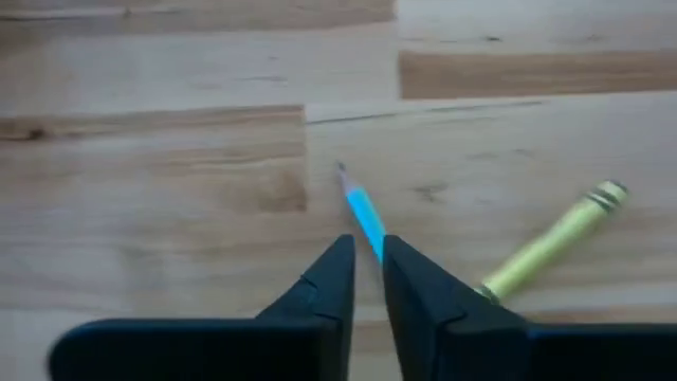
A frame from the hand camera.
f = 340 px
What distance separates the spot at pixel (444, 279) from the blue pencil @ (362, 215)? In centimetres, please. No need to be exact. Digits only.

6

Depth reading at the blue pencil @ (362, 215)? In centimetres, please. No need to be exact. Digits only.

13

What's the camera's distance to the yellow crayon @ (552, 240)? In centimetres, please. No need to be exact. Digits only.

14

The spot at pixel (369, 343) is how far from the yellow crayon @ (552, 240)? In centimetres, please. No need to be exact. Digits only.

8

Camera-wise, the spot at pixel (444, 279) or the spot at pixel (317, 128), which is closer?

spot at pixel (444, 279)

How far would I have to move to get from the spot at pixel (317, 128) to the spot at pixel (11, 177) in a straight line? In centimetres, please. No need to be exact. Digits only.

12

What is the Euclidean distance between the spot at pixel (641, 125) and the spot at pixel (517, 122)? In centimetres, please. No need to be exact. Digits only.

5

